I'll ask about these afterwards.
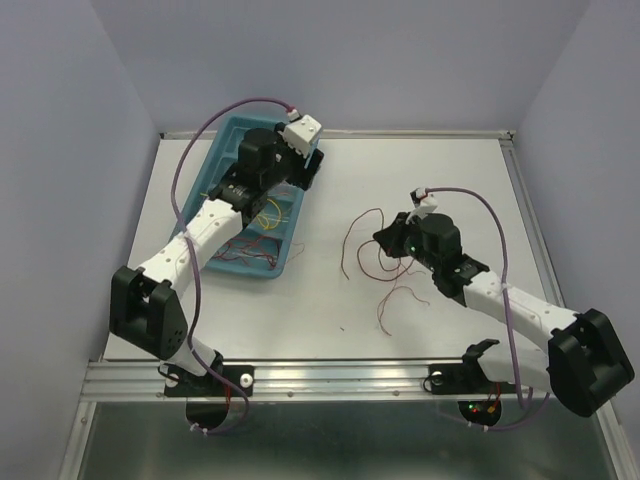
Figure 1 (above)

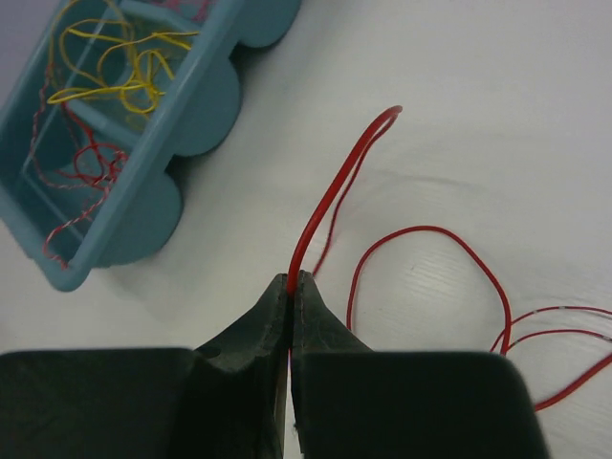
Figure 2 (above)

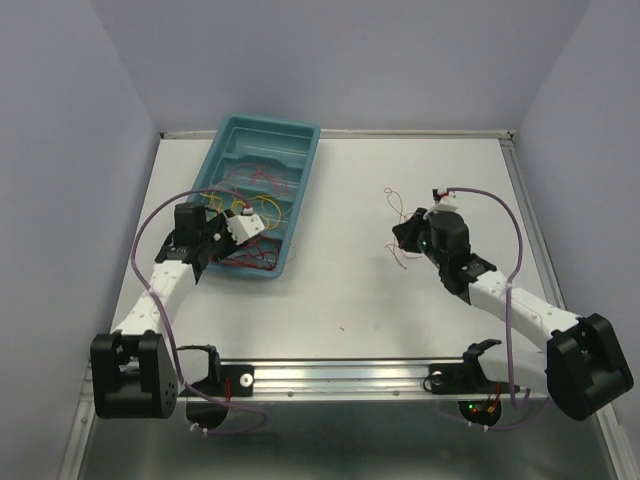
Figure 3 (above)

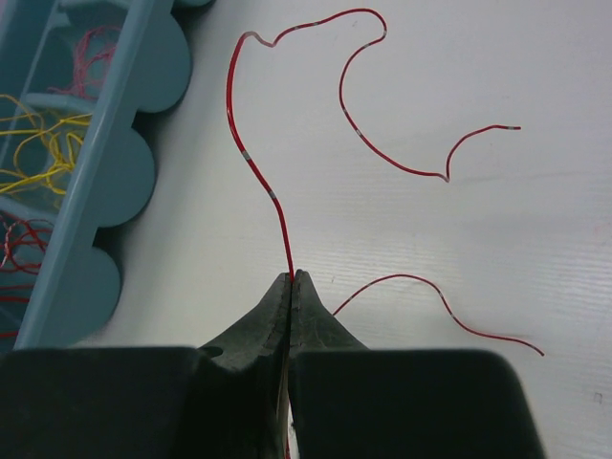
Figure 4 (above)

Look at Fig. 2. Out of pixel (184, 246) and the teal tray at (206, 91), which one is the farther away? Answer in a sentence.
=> The farther one is pixel (184, 246).
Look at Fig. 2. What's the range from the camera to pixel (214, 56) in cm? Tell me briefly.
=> About 31.1 centimetres.
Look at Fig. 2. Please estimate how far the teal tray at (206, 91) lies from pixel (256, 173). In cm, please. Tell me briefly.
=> roughly 8.3 centimetres
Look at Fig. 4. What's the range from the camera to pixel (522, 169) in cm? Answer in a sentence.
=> I'd estimate 23.4 centimetres.
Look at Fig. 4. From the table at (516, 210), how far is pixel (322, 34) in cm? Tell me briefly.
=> Best guess: 22.3 centimetres.
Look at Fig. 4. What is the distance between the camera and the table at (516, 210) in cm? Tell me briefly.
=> Roughly 23.1 centimetres.
